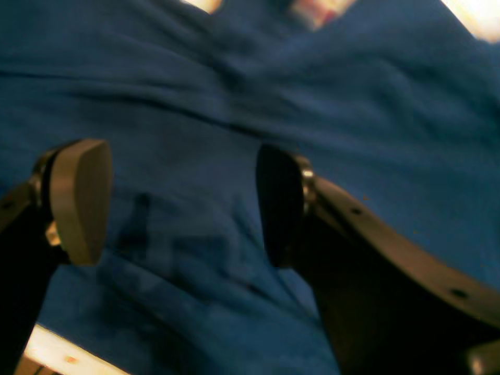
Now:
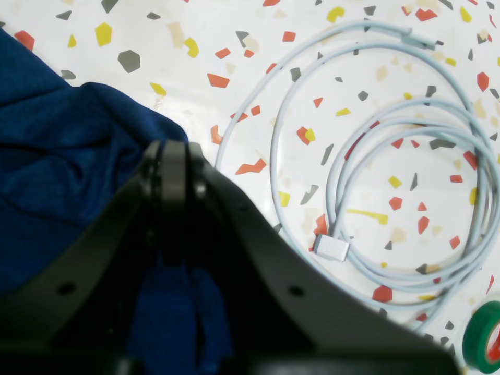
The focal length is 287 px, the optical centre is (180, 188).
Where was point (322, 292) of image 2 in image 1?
on the gripper
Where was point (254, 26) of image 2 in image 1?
out of view
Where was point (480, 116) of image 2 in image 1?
out of view
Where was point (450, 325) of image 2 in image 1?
out of view
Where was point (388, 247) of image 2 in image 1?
out of view
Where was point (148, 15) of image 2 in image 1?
out of view
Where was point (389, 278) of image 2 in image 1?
out of view
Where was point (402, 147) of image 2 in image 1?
out of view
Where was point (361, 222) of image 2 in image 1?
out of view
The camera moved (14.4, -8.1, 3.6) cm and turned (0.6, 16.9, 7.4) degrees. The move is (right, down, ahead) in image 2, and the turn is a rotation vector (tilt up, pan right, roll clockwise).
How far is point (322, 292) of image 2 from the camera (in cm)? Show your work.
Match in image 1: it moves with the camera, so can't triangulate
Depth by eye ≈ 5.7 cm
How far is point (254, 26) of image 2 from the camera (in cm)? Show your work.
Match in image 1: out of view, so can't triangulate
Depth by eye ≈ 18.7 cm
